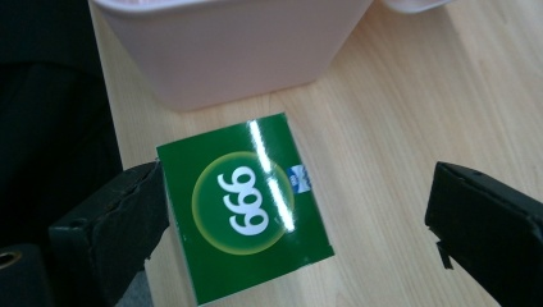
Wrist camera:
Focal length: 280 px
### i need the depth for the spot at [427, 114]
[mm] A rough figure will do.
roughly 263 mm

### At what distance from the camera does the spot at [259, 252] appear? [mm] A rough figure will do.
roughly 144 mm

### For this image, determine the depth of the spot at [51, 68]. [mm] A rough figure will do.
roughly 226 mm

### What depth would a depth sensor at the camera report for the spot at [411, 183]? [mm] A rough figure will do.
roughly 245 mm

